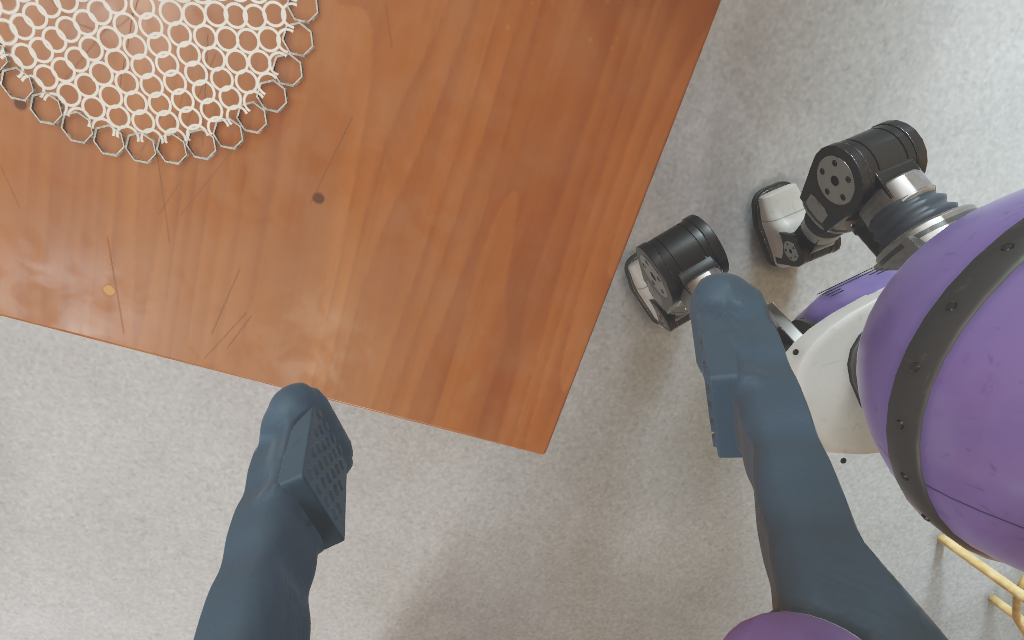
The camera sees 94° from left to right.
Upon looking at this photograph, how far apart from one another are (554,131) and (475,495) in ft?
3.846

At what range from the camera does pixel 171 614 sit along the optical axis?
1.403m

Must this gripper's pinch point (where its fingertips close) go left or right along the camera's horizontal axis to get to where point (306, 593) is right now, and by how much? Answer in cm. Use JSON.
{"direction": "left", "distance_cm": 3.9}

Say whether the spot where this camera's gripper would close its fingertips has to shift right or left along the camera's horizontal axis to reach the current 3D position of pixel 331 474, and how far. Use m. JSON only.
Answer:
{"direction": "left", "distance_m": 0.043}

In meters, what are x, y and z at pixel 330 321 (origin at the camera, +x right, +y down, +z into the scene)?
(-0.156, 0.001, 0.409)

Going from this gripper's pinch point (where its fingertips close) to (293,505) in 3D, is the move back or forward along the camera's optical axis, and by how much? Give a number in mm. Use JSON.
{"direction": "back", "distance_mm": 34}

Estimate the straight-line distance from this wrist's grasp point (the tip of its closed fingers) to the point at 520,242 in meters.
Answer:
0.276

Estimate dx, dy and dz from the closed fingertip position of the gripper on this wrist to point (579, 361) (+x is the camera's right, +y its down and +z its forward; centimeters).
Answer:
(6.2, 2.3, 29.8)

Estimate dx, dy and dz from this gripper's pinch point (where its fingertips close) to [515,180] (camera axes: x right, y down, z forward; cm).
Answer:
(0.4, -12.7, 24.9)

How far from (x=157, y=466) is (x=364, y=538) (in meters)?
0.578

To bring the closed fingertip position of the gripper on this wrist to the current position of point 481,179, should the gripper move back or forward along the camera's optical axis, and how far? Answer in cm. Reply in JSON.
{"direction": "forward", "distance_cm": 24.7}

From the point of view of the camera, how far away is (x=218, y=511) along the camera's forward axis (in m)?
1.313

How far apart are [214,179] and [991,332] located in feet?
1.958

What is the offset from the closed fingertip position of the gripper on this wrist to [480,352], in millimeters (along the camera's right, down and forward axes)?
(-27, 14, 290)

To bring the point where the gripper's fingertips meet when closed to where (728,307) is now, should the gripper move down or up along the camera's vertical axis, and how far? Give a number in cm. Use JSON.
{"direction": "up", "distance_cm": 1.8}

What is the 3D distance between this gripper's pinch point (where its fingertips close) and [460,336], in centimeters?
28.8

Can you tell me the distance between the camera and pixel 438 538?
1.380m

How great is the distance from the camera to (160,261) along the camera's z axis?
38.6 cm

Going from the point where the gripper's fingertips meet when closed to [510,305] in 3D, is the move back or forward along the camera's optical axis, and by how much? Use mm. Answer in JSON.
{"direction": "forward", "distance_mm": 279}

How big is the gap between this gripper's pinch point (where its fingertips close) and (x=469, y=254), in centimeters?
27.5
